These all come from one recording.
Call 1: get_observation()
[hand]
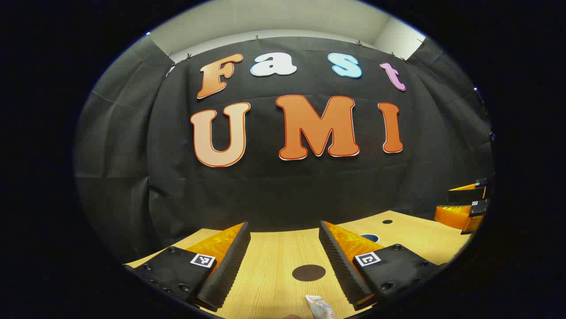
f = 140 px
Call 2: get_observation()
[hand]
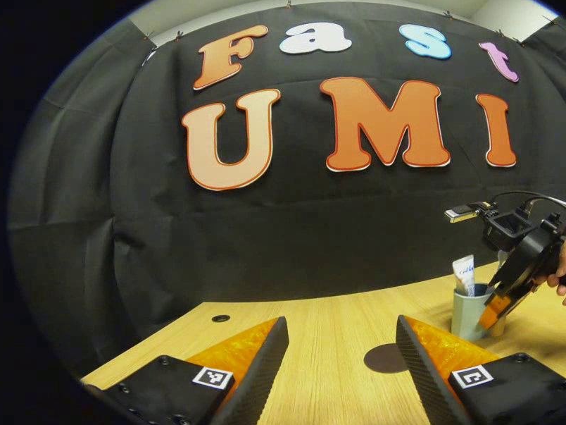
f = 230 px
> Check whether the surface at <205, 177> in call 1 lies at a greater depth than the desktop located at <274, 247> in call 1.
yes
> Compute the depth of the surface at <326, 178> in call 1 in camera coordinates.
23.7 inches
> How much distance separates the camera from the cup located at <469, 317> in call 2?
8.4 inches
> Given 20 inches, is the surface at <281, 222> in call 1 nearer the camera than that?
no
